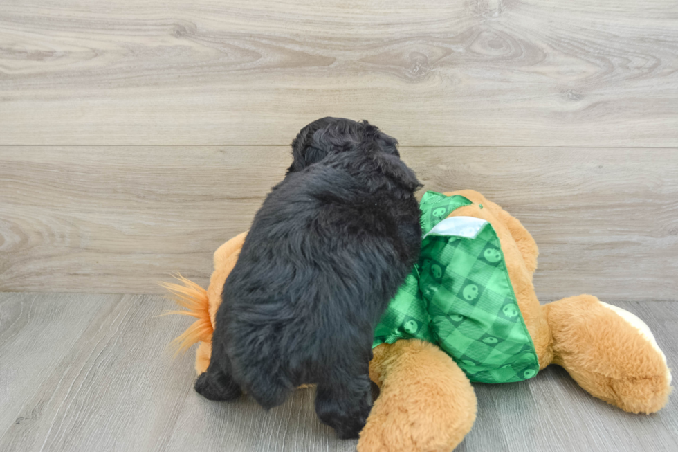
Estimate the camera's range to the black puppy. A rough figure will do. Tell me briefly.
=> I'd say 371 mm.
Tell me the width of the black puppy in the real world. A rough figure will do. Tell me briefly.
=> Roughly 114 mm.
